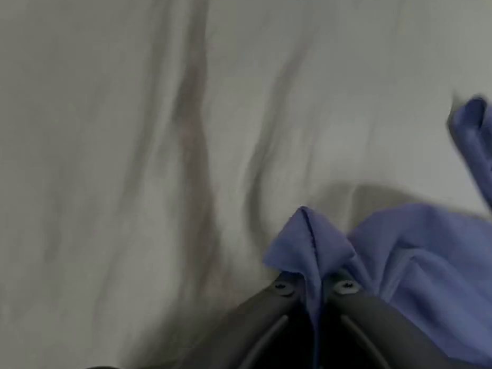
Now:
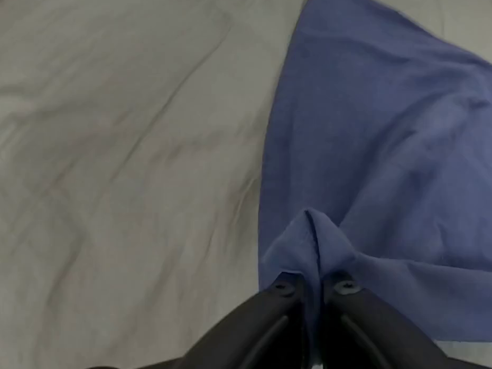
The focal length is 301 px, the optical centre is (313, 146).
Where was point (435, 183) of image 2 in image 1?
hidden
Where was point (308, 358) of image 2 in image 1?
on the gripper
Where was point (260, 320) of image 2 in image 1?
on the gripper
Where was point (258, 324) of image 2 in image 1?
on the gripper
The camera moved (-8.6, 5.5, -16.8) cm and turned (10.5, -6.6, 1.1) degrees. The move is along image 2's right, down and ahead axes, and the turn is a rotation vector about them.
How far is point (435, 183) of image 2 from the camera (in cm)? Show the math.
Match in image 1: hidden, so can't triangulate
Depth by eye ≈ 26.0 cm
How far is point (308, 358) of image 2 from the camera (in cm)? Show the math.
Match in image 1: it moves with the camera, so can't triangulate
Depth by eye ≈ 9.1 cm
